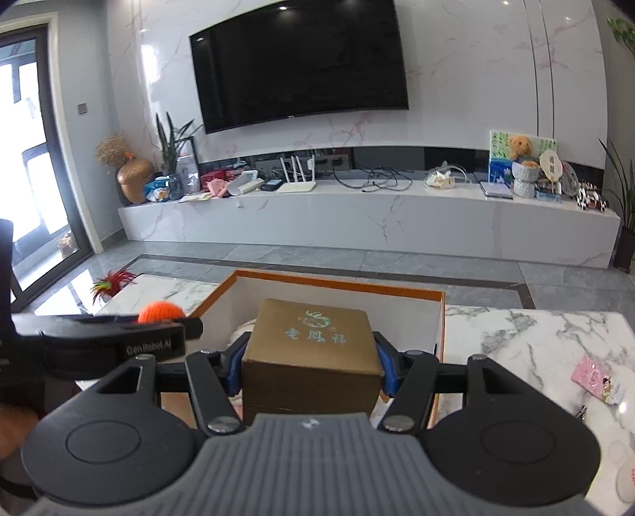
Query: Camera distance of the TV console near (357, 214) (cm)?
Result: Around 143.8 centimetres.
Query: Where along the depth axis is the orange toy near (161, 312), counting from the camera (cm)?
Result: Around 20.7 centimetres.
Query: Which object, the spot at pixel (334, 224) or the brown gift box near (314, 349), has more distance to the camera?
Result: The spot at pixel (334, 224).
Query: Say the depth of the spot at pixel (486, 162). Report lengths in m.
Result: Around 1.308 metres.
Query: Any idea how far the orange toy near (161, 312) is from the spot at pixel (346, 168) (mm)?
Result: Around 1518 millimetres.
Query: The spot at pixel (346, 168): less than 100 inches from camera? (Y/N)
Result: Y.
